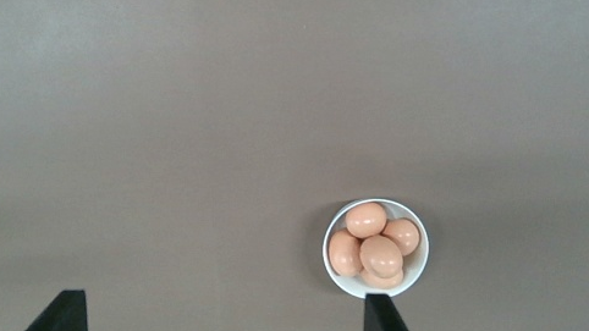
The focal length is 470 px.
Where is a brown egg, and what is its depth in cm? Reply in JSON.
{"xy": [343, 246], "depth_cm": 53.2}
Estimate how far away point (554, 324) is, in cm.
57.7
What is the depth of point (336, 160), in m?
0.562
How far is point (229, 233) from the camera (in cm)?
57.7
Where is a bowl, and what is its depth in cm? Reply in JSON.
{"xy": [351, 285], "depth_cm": 53.6}
